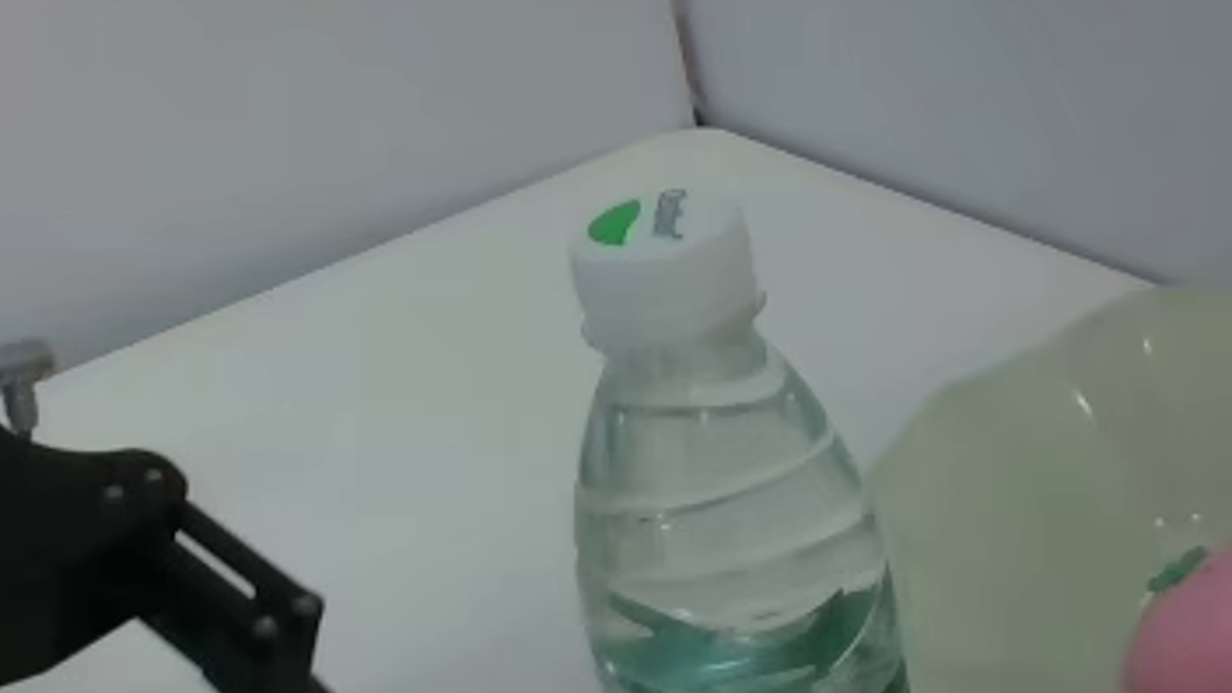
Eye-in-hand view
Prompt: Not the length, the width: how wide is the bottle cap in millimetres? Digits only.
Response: 31

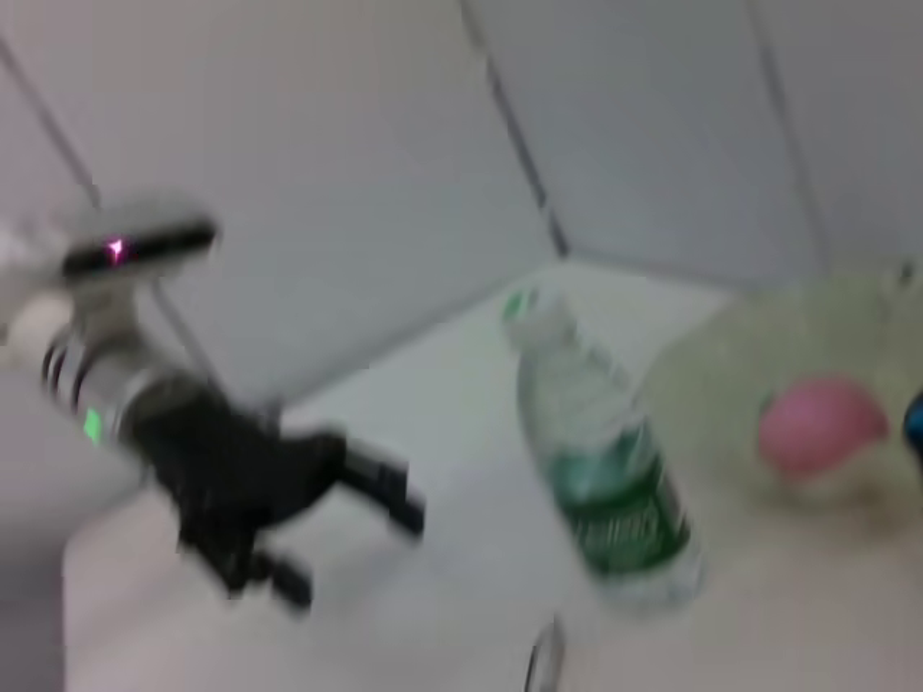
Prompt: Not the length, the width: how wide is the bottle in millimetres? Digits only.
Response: 56

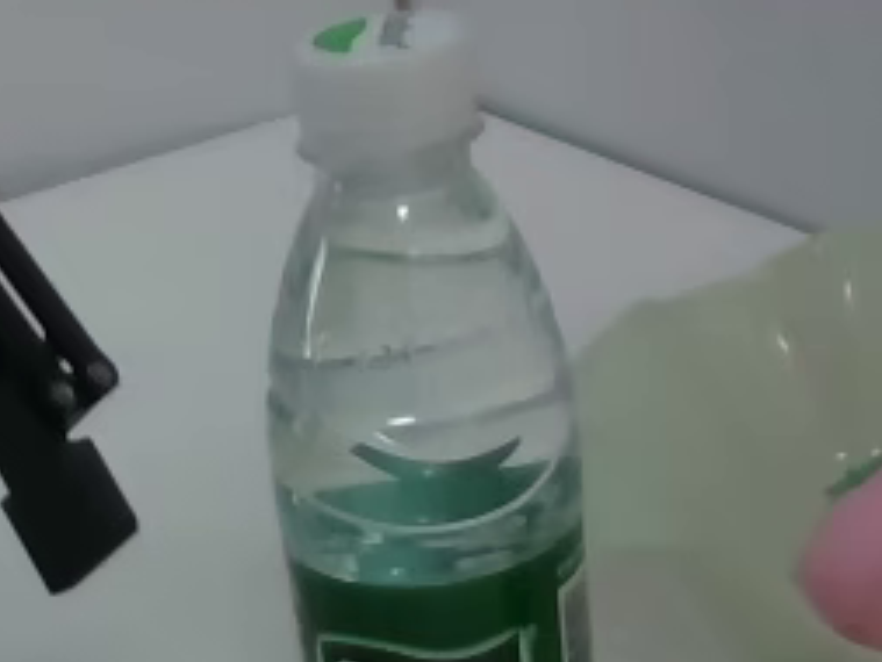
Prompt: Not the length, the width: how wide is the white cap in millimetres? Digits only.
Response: 31

